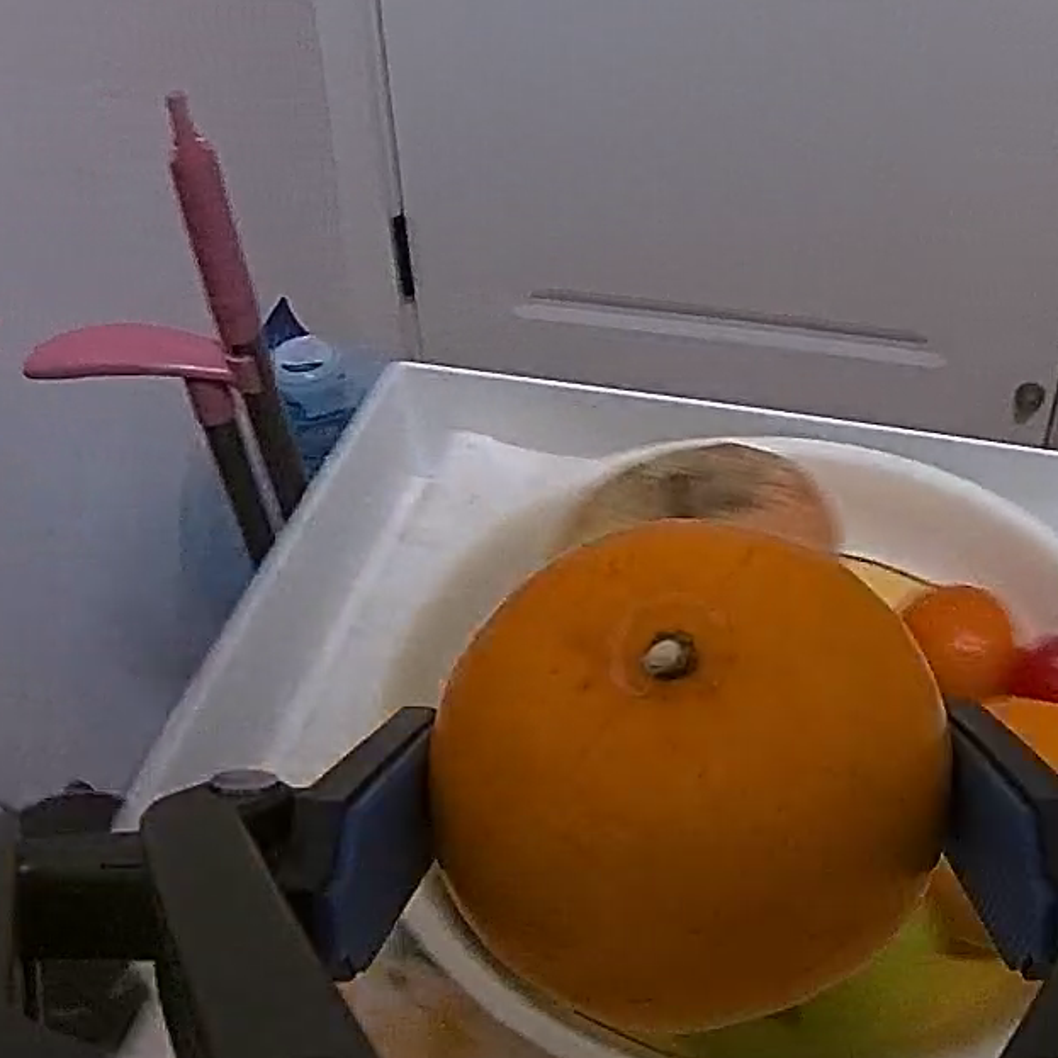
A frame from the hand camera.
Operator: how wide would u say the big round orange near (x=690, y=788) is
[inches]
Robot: I'd put it at 2 inches.
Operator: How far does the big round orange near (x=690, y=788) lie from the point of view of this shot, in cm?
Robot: Its depth is about 12 centimeters.
